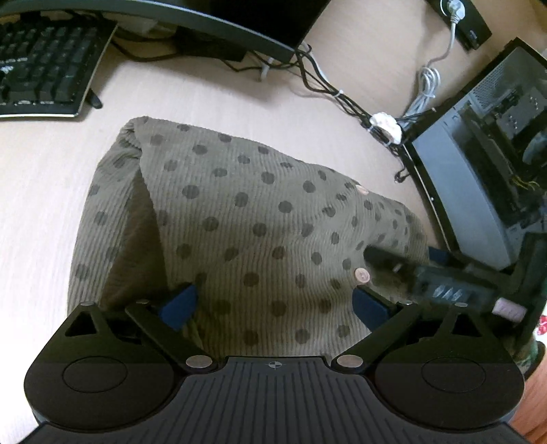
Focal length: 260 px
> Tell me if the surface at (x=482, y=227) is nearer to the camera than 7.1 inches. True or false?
False
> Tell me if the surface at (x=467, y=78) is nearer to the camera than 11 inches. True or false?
False
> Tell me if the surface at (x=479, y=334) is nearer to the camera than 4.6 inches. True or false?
True
